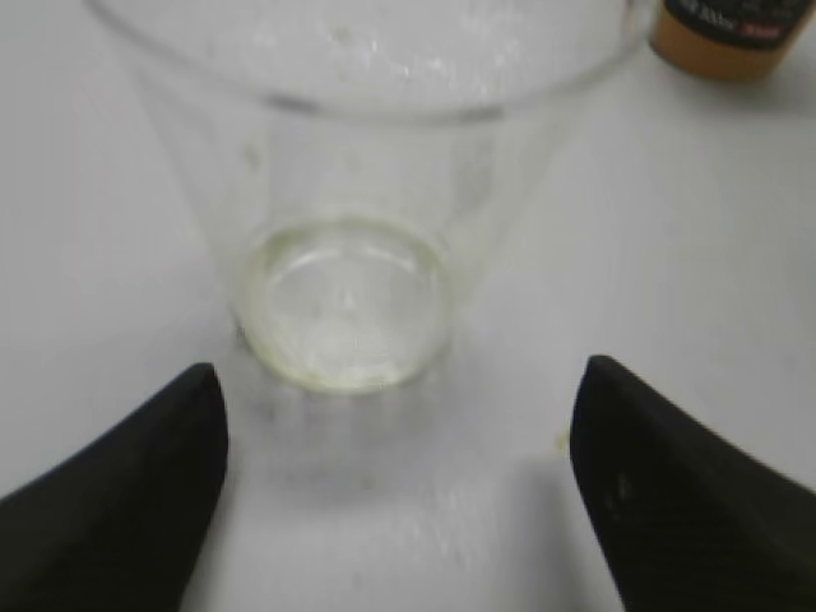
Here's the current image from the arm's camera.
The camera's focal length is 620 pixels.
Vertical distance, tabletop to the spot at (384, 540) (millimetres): 0
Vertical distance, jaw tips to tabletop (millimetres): 20
